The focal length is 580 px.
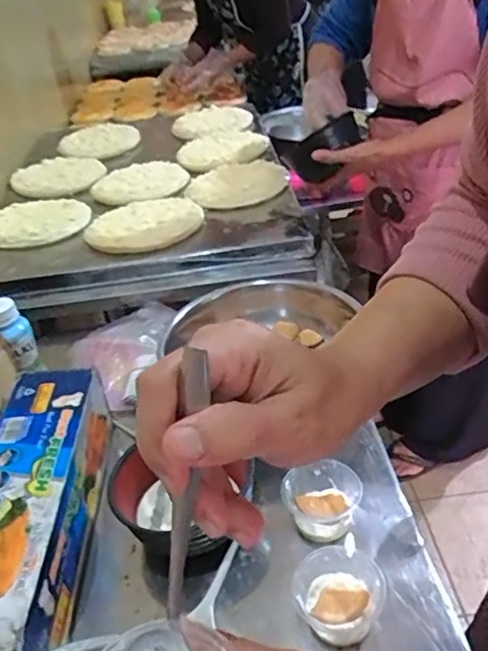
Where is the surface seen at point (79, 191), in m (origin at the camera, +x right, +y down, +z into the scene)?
(-0.377, -0.305, 1.352)

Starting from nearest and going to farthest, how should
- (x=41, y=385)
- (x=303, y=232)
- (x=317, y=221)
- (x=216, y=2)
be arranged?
(x=41, y=385), (x=303, y=232), (x=317, y=221), (x=216, y=2)

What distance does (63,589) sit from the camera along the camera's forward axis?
0.510 metres

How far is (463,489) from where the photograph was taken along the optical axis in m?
1.510

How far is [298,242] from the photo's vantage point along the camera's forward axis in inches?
38.60

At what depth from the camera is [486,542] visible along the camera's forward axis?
1357 millimetres

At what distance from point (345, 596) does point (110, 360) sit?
1.618 feet

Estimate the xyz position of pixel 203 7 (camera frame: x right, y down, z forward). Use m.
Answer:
(-0.149, -1.176, 2.214)

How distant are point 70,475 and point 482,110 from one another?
0.466m

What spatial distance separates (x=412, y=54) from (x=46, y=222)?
72.1 centimetres

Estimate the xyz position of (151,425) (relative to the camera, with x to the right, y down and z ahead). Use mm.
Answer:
(-33, 35, 204)

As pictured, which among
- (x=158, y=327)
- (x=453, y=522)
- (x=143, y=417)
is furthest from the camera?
(x=453, y=522)

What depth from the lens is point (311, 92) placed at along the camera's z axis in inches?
43.01

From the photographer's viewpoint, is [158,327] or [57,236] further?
[57,236]

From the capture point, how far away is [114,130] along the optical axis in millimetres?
1636

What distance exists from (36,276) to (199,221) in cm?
30.1

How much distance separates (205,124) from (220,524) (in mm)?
1510

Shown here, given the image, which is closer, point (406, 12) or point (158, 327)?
point (158, 327)

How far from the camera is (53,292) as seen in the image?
3.177ft

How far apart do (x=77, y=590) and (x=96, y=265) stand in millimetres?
573

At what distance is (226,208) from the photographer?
1.109 m

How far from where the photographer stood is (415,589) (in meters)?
0.509

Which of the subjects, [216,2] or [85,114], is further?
[85,114]
